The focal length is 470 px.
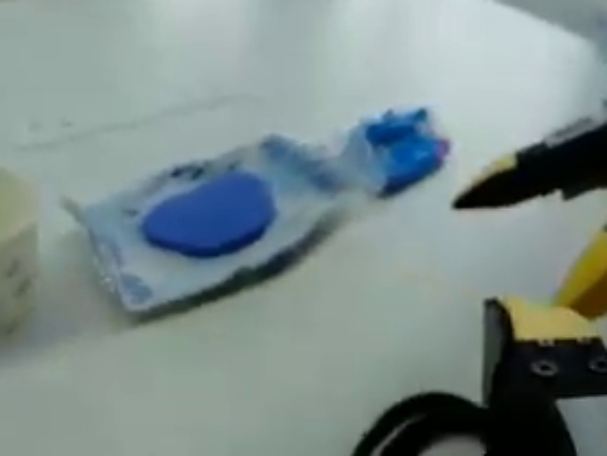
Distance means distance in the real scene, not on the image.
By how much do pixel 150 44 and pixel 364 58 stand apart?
0.358 metres

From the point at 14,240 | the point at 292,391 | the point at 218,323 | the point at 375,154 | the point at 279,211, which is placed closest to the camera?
the point at 14,240

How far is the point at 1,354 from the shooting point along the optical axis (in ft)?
0.737

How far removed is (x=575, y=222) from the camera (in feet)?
1.496

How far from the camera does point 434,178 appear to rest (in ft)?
1.558

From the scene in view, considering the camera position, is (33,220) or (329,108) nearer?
(33,220)

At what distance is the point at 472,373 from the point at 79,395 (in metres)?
0.239

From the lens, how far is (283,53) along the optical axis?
0.691 metres

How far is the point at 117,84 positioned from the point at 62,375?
15.44 inches

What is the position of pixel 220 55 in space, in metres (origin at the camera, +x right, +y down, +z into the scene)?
(-0.120, -0.251, 0.641)

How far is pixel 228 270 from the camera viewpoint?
0.306m

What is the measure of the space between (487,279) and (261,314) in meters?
0.189

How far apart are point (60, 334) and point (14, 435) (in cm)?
7.4

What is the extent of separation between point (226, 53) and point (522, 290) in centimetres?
52.3

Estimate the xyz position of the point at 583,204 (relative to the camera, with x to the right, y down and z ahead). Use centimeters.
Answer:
(33.8, -0.4, 48.8)

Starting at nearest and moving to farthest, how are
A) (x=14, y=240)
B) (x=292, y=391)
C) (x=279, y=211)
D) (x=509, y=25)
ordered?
(x=14, y=240) → (x=292, y=391) → (x=279, y=211) → (x=509, y=25)

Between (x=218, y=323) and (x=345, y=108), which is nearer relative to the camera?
(x=218, y=323)

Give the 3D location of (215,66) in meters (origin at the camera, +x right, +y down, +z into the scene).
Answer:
(-0.118, -0.220, 0.603)

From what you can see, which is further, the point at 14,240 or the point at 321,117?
the point at 321,117

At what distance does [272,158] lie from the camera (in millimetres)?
400

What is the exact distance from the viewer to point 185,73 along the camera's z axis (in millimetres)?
569

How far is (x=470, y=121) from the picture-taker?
2.012ft

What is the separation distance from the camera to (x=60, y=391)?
8.75 inches
